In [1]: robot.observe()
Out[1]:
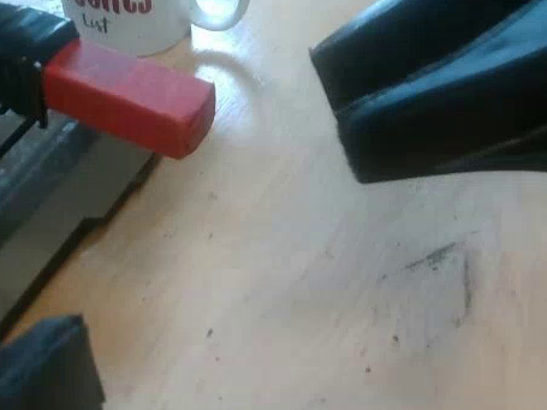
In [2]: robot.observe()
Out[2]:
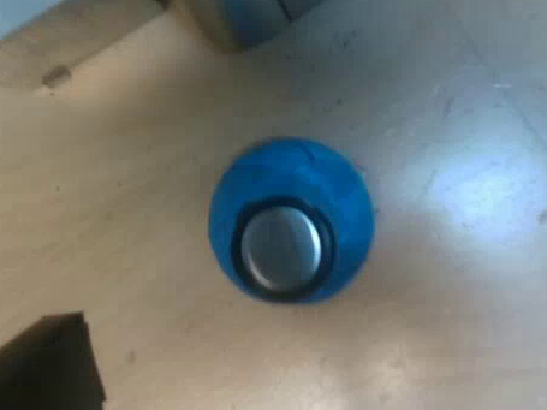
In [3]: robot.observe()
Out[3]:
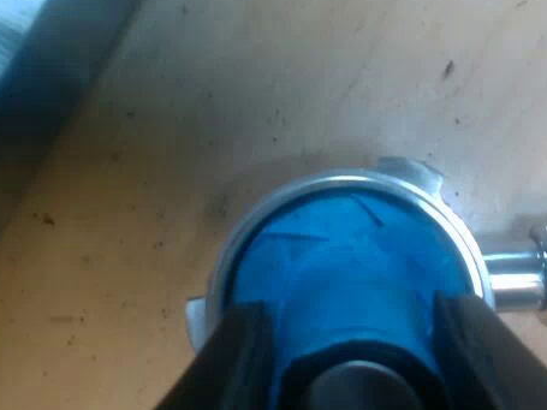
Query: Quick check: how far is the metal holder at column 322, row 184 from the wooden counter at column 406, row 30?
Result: 2.2 inches
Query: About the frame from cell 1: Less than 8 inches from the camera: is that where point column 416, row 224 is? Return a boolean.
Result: false
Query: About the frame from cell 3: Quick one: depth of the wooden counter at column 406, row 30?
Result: 7.0 inches
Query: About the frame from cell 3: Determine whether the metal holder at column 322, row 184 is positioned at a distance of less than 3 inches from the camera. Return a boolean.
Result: false
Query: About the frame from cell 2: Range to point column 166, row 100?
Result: 9.1 inches
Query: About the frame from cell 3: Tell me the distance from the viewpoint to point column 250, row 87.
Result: 7.0 inches
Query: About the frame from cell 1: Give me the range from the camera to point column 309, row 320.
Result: 13.4 inches
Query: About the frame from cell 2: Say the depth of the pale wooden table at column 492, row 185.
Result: 8.9 inches
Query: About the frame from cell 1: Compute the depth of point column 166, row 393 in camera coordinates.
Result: 12.3 inches
